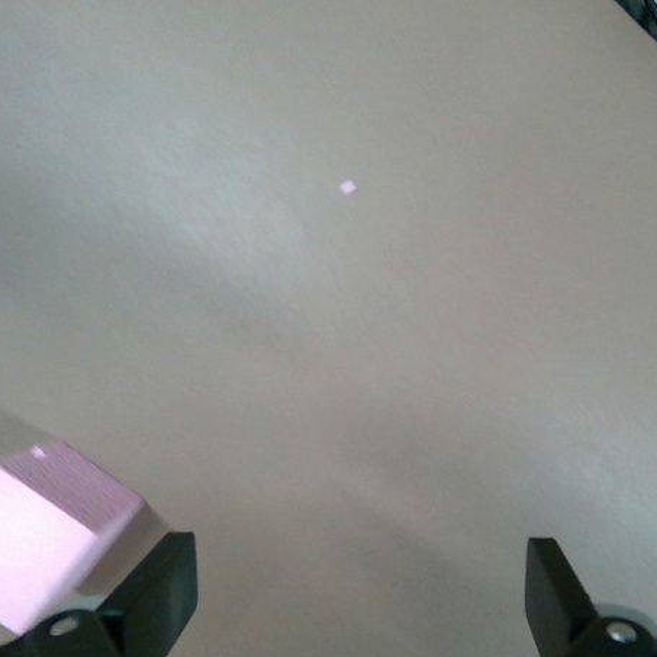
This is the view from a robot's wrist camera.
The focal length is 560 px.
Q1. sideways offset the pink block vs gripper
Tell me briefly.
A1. From here, 0.163 m left.

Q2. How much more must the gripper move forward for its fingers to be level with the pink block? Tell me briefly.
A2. Roughly 0.103 m ahead of the tips.

